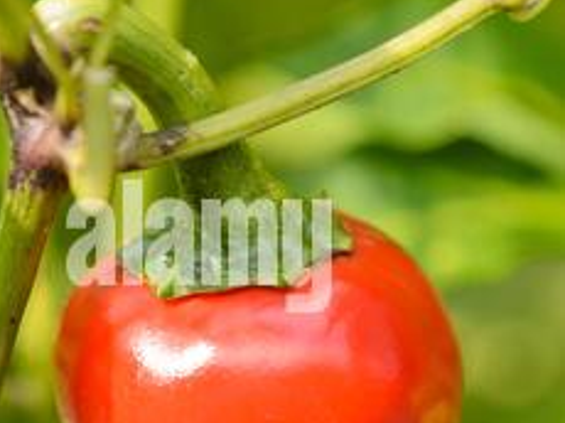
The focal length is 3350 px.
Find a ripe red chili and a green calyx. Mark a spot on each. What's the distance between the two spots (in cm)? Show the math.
Ripe red chili: at (264, 402), depth ≈ 25.1 cm
Green calyx: at (210, 185), depth ≈ 26.2 cm
Offset in the image plane ≈ 1.7 cm
Depth offset = 26.2 - 25.1 = 1.1 cm
Total distance = √(offset in the image plane² + depth offset²) = √(1.7² + 1.1²) = 2.0 cm
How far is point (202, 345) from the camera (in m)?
0.253
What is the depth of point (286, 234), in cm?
26.2
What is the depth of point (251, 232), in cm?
26.3
